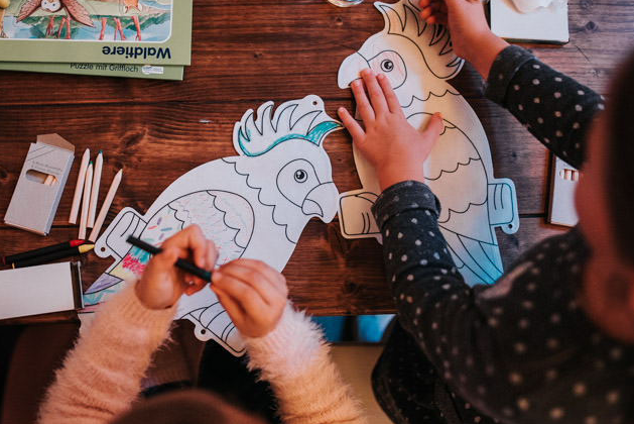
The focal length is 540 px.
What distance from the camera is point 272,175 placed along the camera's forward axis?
2.63 feet

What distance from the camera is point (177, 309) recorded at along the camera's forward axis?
0.74 meters

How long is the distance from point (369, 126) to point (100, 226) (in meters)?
0.42

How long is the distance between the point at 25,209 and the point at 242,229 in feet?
1.02

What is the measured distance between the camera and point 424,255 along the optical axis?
71 centimetres

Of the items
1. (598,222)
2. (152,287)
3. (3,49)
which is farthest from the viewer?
(3,49)

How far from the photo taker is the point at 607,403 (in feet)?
1.73

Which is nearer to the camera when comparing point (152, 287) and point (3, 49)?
point (152, 287)

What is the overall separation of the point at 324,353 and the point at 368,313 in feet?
0.31

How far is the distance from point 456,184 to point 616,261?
356 mm

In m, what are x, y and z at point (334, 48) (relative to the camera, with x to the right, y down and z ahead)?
(0.02, -0.25, 0.87)

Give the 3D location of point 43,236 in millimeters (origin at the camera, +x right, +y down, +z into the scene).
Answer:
(-391, 35, 736)

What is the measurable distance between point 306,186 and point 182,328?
1.44 ft

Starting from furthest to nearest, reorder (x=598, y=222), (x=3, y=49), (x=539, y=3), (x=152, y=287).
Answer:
(x=539, y=3) > (x=3, y=49) > (x=152, y=287) > (x=598, y=222)

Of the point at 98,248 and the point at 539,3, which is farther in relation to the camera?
the point at 539,3

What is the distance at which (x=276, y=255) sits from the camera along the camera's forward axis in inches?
30.6

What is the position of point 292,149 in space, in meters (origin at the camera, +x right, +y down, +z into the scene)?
(-0.04, -0.09, 0.82)

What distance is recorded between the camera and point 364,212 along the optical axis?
2.65ft

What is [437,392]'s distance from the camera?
0.76 meters

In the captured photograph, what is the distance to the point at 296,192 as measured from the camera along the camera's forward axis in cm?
80

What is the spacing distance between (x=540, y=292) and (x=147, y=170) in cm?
54

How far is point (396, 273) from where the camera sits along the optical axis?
724 mm
